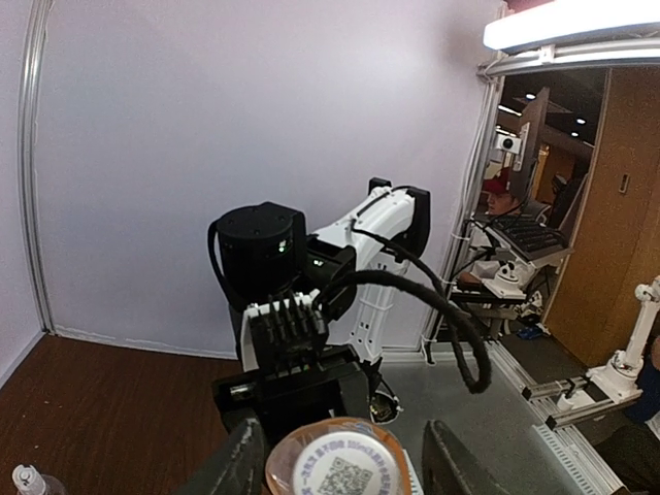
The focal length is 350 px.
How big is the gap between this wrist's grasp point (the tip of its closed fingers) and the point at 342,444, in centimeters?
3.4

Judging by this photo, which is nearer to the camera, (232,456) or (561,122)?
(232,456)

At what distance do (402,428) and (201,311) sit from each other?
0.513 m

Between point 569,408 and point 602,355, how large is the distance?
2047mm

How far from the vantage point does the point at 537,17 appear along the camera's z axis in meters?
0.391

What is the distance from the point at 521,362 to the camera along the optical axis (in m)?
2.174

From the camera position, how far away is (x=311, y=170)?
0.695 metres

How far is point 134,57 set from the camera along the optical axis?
1.773ft

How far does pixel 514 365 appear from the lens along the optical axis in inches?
34.59

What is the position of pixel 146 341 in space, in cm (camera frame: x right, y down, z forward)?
(-47.0, 20.5, 74.4)

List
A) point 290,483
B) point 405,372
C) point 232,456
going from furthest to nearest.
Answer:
point 405,372 > point 290,483 > point 232,456

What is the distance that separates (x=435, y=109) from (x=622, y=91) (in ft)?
8.627

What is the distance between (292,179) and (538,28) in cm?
54.3

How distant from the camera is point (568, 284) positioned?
255.7 centimetres

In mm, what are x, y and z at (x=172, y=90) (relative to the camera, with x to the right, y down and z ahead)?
(-333, -336, 584)

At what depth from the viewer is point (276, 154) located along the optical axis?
26.40 inches

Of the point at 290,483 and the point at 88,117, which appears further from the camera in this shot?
the point at 88,117

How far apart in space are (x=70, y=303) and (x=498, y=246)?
1115 millimetres

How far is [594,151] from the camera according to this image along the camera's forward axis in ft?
7.550

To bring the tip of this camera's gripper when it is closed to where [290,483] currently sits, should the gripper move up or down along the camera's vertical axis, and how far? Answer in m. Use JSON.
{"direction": "down", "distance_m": 0.033}

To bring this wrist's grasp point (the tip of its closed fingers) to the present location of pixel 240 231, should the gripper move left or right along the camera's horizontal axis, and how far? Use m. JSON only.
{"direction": "left", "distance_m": 0.070}

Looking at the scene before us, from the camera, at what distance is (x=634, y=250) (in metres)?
1.859

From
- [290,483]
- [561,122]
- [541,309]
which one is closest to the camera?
[290,483]

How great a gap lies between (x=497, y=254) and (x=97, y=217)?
971 mm

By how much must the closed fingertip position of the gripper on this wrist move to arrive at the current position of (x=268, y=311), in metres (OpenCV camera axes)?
(-0.035, -0.027, 0.069)

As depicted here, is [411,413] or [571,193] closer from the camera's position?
[411,413]

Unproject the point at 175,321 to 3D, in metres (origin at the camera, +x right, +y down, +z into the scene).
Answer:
(-0.389, 0.150, 0.756)
